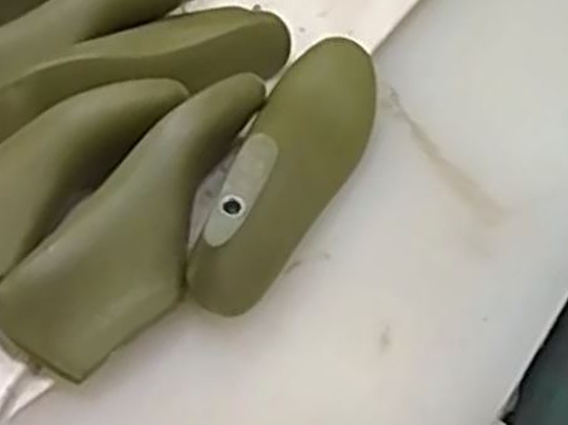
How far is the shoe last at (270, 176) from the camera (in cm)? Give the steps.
Opposite edges: (362, 48), (202, 307)
Physical size ≈ 21.8 cm
Size in pixels = √((362 − 202)² + (307 − 48)²) = 304 px
Focal length ≈ 870 px
Depth = focal length × physical size / size in pixels = 870 × 21.8 / 304 = 62.4 cm
